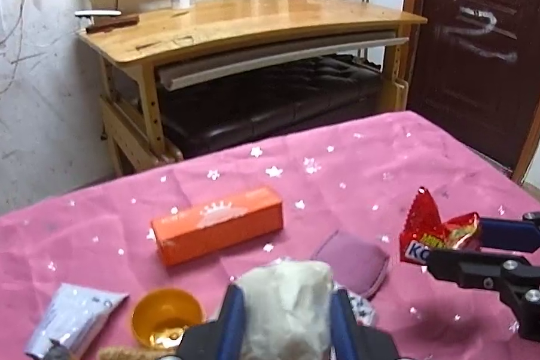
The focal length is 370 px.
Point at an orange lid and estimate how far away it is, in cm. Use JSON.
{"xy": [165, 317], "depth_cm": 20.1}
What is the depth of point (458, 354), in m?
0.191
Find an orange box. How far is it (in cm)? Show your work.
Position in the image: (218, 225)
Edges: (156, 245), (282, 203)
Span in the image = √((282 - 156)² + (245 - 203)²) = 133 px
Actual span ≈ 9.2 cm
Depth = focal length × actual span / span in the image = 370 × 9.2 / 133 = 25.6 cm
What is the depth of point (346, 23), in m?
0.986
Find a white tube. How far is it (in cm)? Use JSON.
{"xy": [75, 326], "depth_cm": 17.4}
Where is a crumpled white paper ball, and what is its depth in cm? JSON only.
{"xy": [287, 332], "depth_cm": 11.0}
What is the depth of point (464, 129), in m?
1.834
